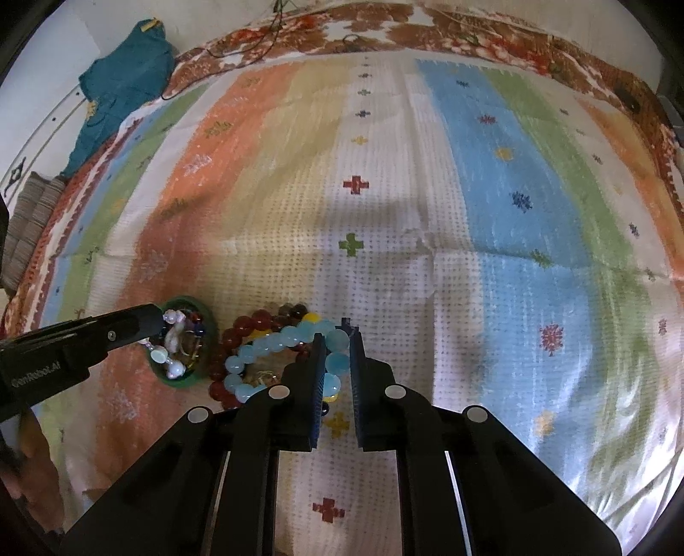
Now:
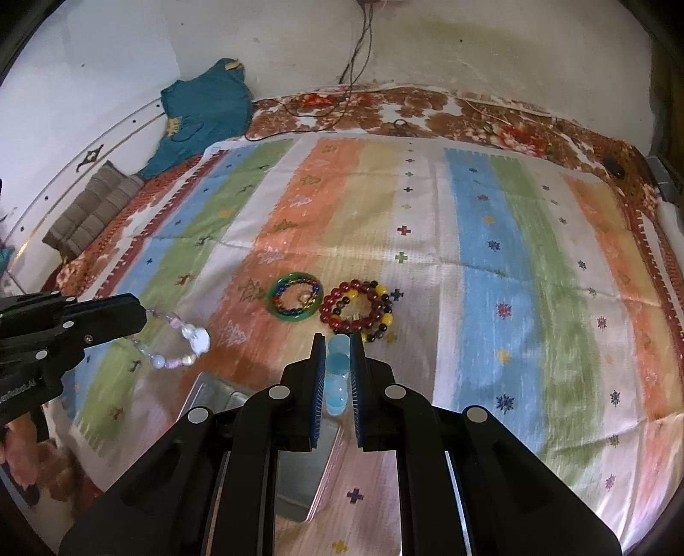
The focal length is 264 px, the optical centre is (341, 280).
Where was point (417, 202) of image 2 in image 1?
[379, 130]
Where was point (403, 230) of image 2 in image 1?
[354, 184]
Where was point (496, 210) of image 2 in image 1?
[512, 139]
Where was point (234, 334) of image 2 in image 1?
[122, 405]
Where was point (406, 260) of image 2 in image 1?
[361, 250]
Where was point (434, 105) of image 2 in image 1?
[395, 17]
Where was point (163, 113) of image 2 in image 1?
[84, 99]
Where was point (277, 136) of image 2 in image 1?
[193, 85]
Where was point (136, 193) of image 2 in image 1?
[58, 199]
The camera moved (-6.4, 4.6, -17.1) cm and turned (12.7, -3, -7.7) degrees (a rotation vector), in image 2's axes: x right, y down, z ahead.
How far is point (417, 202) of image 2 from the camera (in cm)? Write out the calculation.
Match in image 1: (379, 130)
Lens distortion: too large to triangulate
Depth ~ 42.0 cm
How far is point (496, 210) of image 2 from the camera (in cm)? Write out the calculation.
Match in image 1: (512, 139)
Lens distortion: too large to triangulate
Depth ~ 39.5 cm
